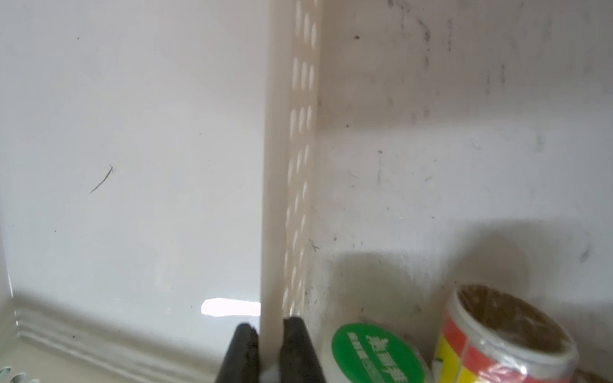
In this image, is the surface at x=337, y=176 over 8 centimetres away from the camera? Yes
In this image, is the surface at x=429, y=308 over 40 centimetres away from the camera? No
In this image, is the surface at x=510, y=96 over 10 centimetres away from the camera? Yes
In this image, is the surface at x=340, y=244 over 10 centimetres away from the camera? Yes
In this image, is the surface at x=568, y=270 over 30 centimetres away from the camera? No
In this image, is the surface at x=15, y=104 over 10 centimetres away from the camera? Yes
